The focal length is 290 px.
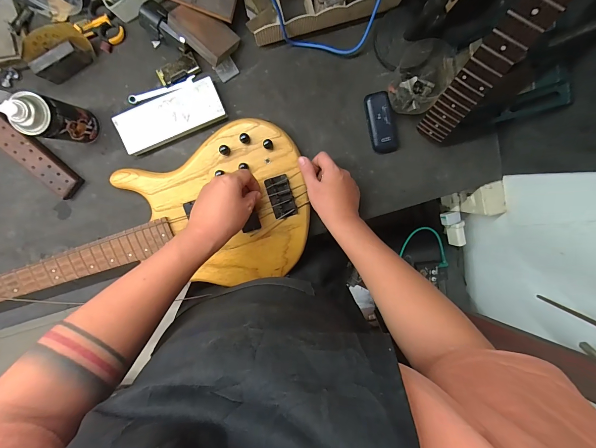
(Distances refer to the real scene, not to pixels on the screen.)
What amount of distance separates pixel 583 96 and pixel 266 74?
0.502 m

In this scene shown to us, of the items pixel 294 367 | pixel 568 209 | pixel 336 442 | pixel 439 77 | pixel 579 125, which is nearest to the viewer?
pixel 336 442

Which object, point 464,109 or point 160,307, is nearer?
point 160,307

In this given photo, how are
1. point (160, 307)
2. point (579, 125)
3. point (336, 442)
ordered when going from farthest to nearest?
point (579, 125), point (160, 307), point (336, 442)

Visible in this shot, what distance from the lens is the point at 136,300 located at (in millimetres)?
338

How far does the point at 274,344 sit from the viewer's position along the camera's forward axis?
0.761 feet

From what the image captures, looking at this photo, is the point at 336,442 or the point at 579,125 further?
the point at 579,125

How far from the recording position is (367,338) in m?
0.231

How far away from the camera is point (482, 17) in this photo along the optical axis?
0.514 metres

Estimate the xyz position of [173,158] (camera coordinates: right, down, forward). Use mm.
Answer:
(-249, -131, 582)

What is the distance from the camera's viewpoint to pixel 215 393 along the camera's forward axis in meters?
0.219

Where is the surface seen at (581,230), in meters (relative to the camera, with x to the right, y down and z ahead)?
(0.444, 0.010, 0.453)

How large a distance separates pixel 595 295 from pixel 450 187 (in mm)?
285

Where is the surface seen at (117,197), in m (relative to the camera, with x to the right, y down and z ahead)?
(-0.360, -0.052, 0.577)

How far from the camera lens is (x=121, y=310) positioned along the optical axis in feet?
1.072

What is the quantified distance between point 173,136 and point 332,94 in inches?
12.54

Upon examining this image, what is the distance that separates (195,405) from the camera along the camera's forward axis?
22.7cm

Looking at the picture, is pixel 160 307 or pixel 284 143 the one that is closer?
pixel 160 307

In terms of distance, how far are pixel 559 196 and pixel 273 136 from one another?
1.648ft

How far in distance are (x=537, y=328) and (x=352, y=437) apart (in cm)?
67.2

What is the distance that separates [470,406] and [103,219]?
665 millimetres

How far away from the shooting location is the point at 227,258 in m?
0.571

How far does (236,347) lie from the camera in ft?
0.770
